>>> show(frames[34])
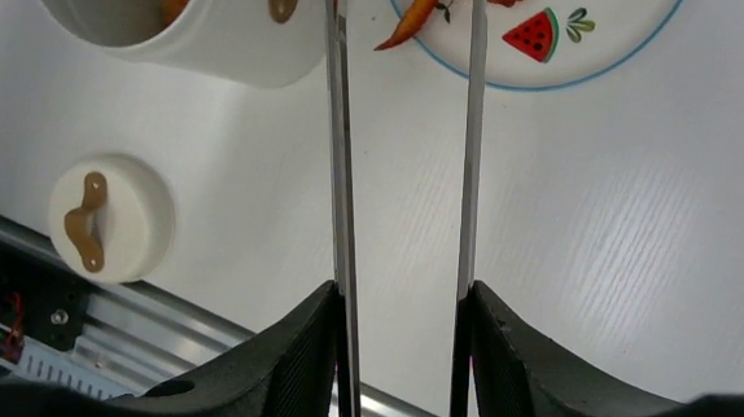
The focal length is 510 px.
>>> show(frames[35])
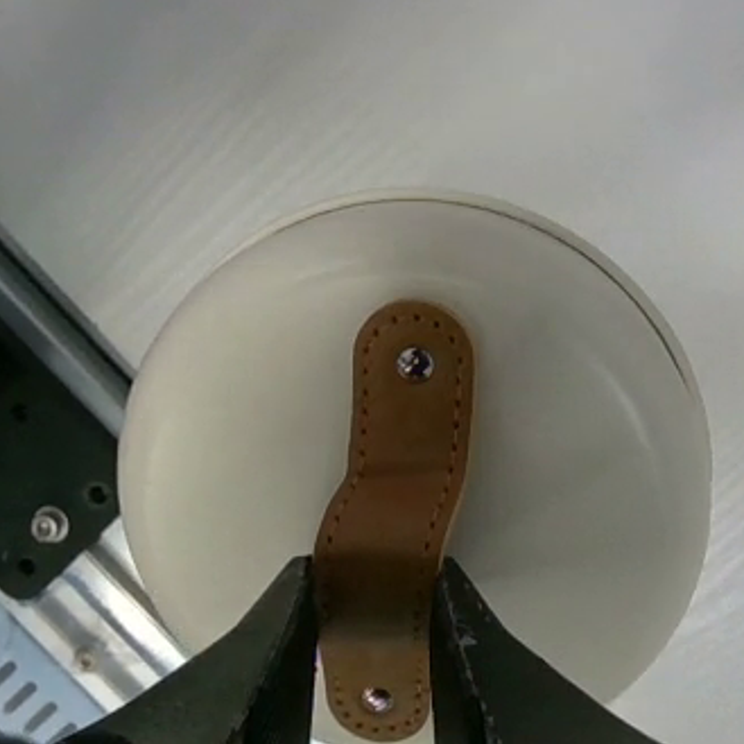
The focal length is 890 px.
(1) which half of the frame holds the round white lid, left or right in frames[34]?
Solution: Left.
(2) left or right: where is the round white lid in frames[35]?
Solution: Right.
